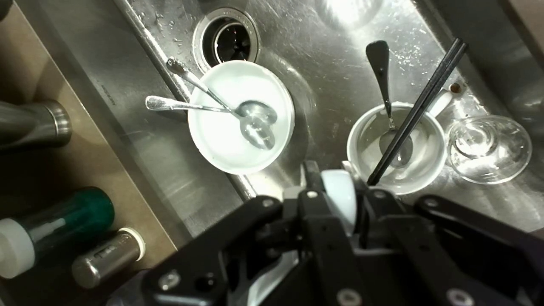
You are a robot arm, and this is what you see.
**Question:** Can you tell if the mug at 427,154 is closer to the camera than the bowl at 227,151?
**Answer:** Yes

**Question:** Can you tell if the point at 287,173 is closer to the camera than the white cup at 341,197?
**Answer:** No

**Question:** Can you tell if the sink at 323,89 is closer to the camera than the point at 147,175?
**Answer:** No

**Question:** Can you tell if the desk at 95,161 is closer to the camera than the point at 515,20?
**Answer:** No

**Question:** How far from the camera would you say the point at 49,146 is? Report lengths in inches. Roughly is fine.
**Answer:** 16 in

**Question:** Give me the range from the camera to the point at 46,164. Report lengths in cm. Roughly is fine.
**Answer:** 42 cm

